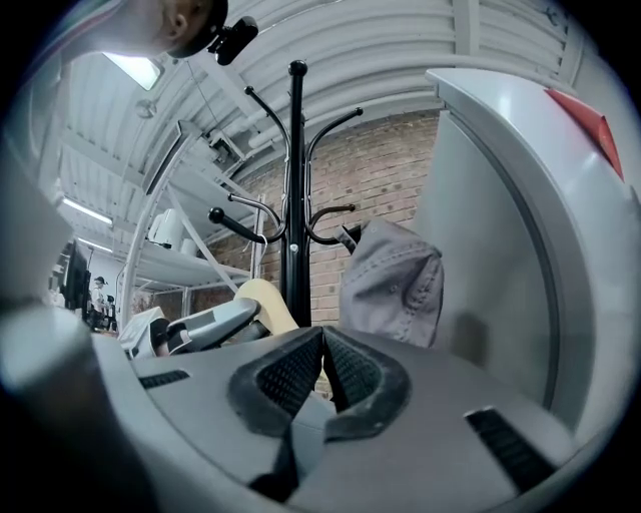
> Please report the distance between the lens and point <229, 135>. Measure in cm. Digits only.
101.2
> Give me the range from the camera to point <287, 270>. Measure in cm. Digits only.
24.5
> Which is the more faraway one, point <368, 234> or point <338, 177>?
point <338, 177>
> Let me know the depth of point <334, 293>. Measure in cm. Digits only.
72.4
> Depth to point <302, 221>, please. Measure in cm. Digits only.
25.2
> In this picture, how far from the camera is point <245, 173>? Measure in cm. Digits only.
143.4
